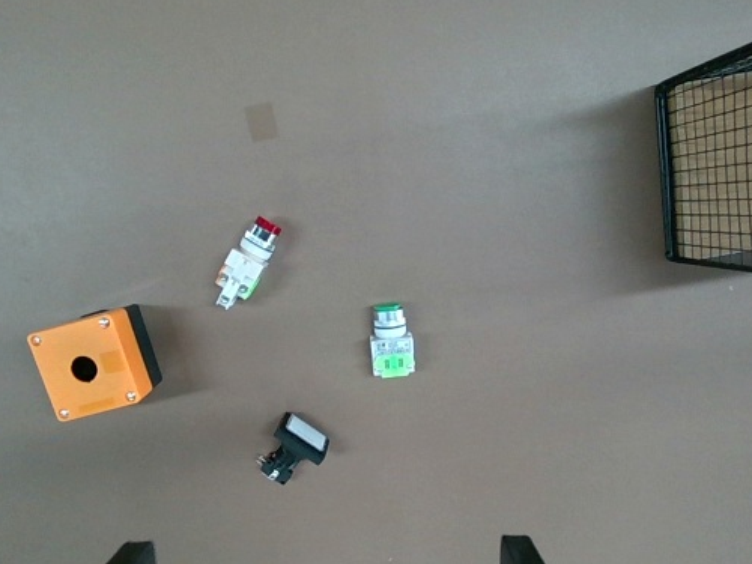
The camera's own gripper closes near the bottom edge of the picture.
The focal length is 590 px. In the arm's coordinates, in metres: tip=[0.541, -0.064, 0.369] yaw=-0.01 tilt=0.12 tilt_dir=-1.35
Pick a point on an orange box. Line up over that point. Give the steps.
Orange box: at (98, 366)
Where the gripper would land: (346, 317)
Offset right in the picture ≈ -0.202 m
Offset up in the picture ≈ -0.024 m
Picture right, in the arm's axes = (cos(yaw), sin(yaw)) = (cos(-0.01), sin(-0.01)) = (1.000, -0.010)
Picture up, in the arm's axes = (-sin(yaw), cos(yaw)) = (0.010, 1.000)
Move = offset right × picture right + offset up × picture up = -0.202 × (1.000, -0.010) + (-0.024) × (0.010, 1.000) = (-0.202, -0.022) m
Goal = tip + move = (0.541, -0.064) + (-0.202, -0.022) = (0.339, -0.086) m
Distance to move = √((-0.202)² + (-0.022)²) = 0.203 m
Lined up to begin with (within 0.02 m)? 0.203 ≥ 0.02, so no
